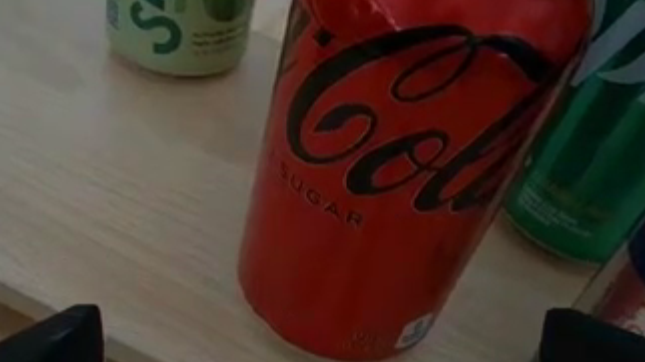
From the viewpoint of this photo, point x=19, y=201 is 21.7cm away.
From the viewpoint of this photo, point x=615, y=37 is 20.8cm away.
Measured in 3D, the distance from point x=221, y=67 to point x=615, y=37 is 16.0cm.
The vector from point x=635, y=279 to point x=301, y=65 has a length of 9.2cm.
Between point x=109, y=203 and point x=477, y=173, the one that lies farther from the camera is point x=109, y=203.
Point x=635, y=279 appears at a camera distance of 15.6cm.
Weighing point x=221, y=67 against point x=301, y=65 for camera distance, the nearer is point x=301, y=65.
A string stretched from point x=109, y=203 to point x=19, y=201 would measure 3.1cm.
